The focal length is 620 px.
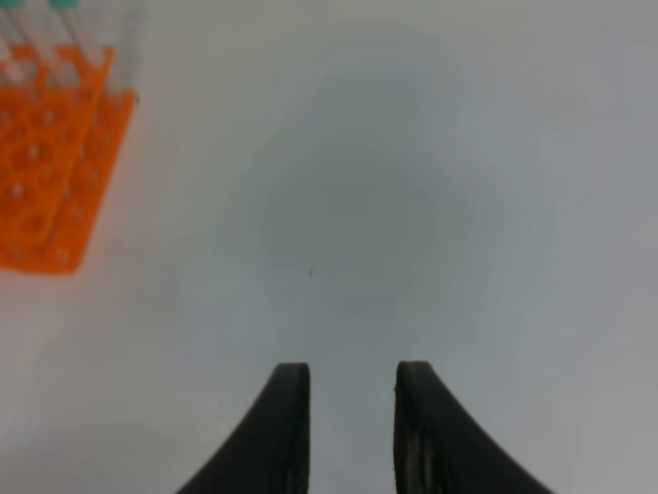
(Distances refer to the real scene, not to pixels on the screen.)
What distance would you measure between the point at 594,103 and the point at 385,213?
197 millimetres

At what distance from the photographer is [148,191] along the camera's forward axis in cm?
46.2

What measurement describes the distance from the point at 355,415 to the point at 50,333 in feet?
0.67

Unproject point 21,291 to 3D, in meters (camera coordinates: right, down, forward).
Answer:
(-0.207, 0.029, 0.424)

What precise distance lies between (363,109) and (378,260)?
13.7cm

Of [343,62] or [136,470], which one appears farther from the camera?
[343,62]

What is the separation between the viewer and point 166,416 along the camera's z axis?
0.38m

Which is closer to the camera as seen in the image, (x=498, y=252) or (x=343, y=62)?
(x=498, y=252)

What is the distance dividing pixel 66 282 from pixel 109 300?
0.03 meters

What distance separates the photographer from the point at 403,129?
0.49 metres

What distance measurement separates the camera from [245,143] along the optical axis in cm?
48.3

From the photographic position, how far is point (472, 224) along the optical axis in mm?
444

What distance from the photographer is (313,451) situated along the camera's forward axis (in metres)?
0.37

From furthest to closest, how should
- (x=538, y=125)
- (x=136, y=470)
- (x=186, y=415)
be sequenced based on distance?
(x=538, y=125), (x=186, y=415), (x=136, y=470)

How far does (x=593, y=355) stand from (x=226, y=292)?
23.9cm

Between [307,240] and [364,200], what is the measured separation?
0.173 feet

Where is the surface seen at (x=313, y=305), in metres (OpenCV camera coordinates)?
(-0.012, 0.038, 0.415)

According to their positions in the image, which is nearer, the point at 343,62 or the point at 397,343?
the point at 397,343

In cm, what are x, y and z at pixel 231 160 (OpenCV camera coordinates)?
(-7.5, -6.6, 47.5)

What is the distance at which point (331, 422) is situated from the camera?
37.8 centimetres

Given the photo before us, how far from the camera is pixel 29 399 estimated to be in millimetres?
388

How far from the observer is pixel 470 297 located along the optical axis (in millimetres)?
416

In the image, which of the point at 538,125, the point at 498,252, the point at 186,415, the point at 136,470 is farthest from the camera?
the point at 538,125
